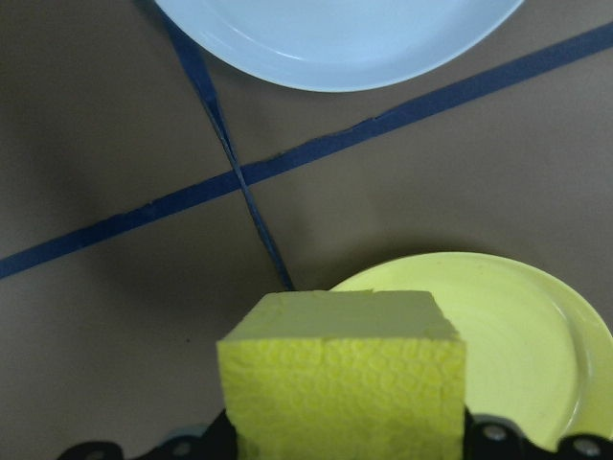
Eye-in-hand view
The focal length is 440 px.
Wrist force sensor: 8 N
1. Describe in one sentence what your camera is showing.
A yellow block is held by a gripper above a brownish surface marked with crossing strips of blue tape, with a yellow plate beside it and a pale blue plate at the top.
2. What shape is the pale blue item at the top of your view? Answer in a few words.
Round, like a disc.
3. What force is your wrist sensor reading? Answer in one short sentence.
My wrist force sensor reads 8 N.
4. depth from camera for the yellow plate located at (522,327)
The yellow plate located at (522,327) sits about 244 mm away.
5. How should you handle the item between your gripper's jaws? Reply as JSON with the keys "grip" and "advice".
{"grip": "gentle but steady", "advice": "Keep it level, avoid squeezing harder than needed, and lower it slowly before letting go."}
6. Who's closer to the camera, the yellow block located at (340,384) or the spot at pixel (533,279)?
It's the yellow block located at (340,384).
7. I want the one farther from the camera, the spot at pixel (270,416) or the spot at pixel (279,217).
Looks like the spot at pixel (279,217).
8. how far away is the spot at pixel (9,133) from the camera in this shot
It's roughly 226 mm from the lens.
